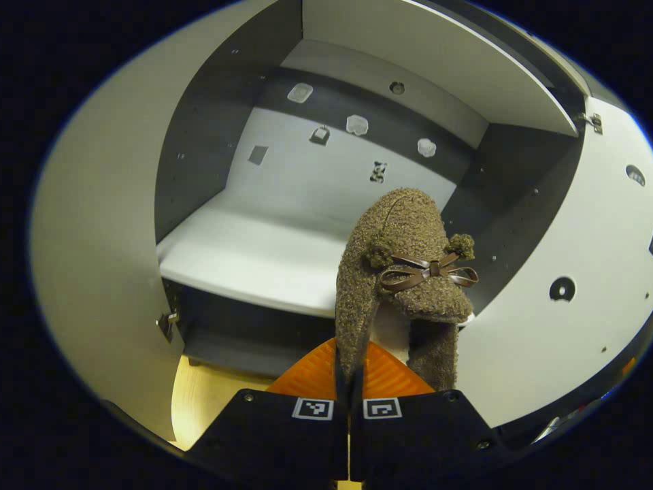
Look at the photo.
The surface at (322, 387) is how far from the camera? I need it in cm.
8 cm
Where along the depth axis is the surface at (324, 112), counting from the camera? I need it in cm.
21 cm
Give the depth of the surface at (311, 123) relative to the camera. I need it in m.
0.22 m
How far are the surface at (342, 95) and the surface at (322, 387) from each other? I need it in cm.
30 cm
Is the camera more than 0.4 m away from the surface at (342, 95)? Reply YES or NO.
NO
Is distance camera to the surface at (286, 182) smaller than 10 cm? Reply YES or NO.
NO
